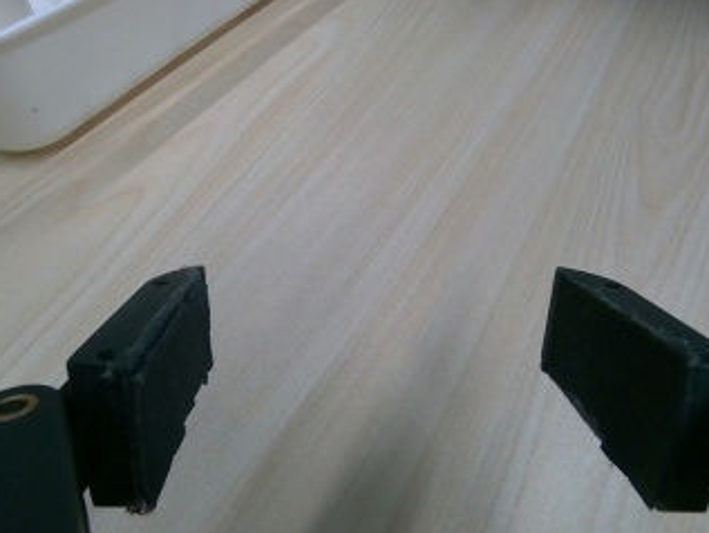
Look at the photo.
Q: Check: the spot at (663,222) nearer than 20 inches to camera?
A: yes
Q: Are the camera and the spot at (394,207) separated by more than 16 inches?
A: no
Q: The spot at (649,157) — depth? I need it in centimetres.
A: Its depth is about 20.6 centimetres.
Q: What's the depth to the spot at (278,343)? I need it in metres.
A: That's 0.149 metres.
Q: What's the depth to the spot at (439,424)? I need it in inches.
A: I'd say 5.5 inches.
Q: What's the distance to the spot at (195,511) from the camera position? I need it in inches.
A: About 4.8 inches.
